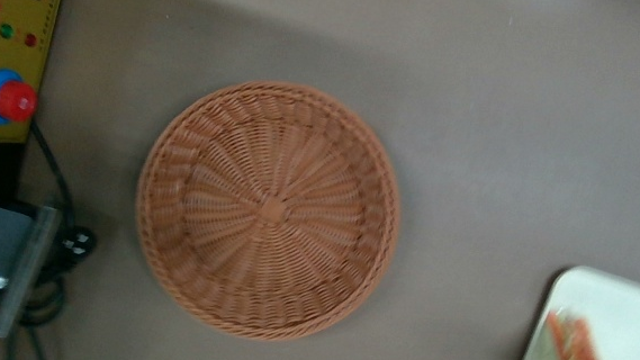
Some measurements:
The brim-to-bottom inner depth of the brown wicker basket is 4.0 centimetres.
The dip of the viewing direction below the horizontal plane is 86 deg.
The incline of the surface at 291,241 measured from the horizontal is 2 deg.
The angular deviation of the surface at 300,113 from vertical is 40 deg.
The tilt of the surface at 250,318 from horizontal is 55 deg.
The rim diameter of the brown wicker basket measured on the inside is 27.4 centimetres.
